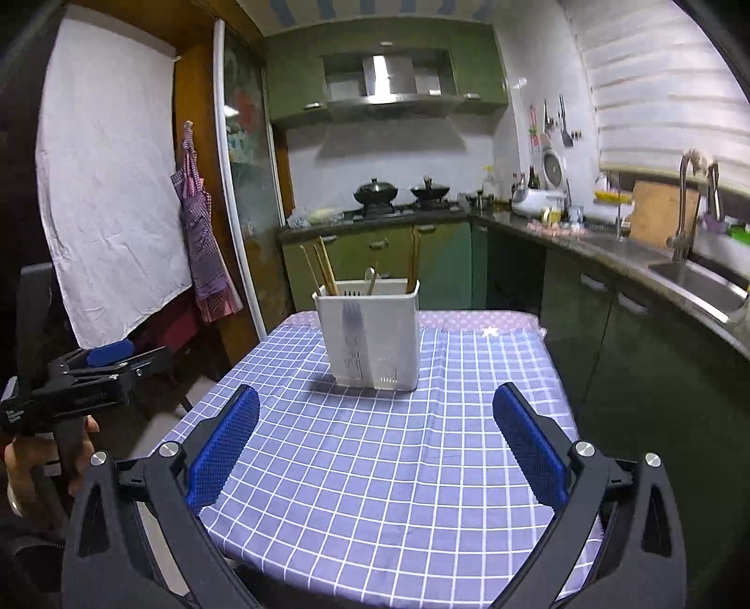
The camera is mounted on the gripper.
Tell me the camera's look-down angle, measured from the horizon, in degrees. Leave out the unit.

23

